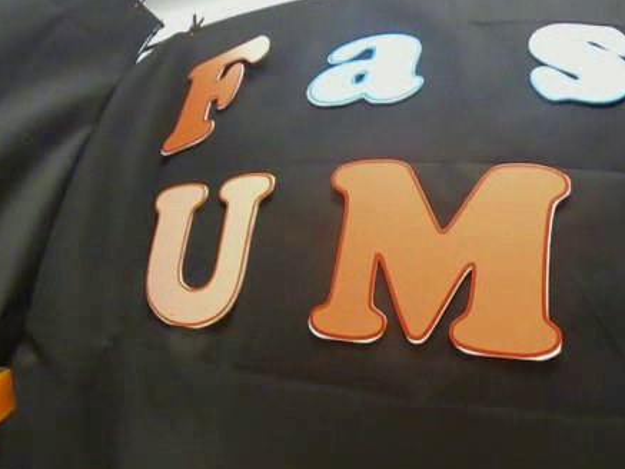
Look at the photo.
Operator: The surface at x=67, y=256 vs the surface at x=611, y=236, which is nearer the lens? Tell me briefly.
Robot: The surface at x=611, y=236, by the look of it.
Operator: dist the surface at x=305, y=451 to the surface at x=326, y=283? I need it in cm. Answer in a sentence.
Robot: The distance is about 29.9 centimeters.
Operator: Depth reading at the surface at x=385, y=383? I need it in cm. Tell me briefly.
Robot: Depth: 61.3 centimeters.
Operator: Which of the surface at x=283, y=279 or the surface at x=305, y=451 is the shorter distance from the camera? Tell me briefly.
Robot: The surface at x=305, y=451.
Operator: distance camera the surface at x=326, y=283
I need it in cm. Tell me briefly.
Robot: Roughly 70.4 centimeters from the viewpoint.
